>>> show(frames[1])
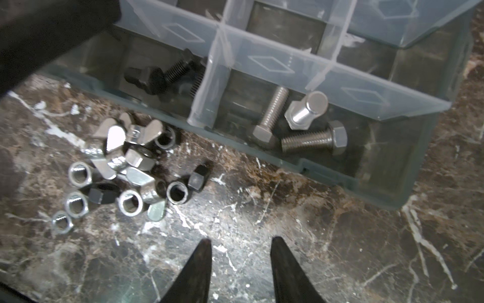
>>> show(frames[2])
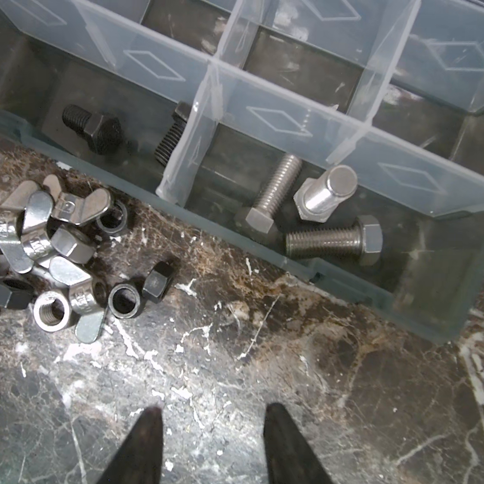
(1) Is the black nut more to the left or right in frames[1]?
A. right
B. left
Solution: B
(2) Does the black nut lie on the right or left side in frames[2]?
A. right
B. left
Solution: B
